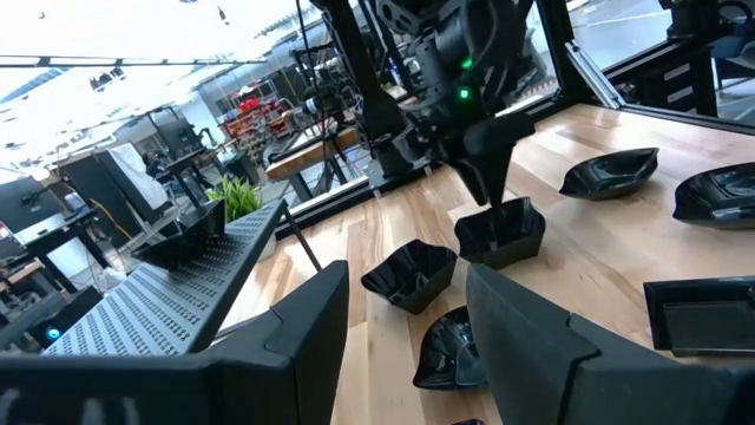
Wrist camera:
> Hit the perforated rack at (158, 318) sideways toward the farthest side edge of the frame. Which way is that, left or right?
right
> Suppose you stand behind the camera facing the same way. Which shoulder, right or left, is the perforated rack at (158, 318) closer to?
left
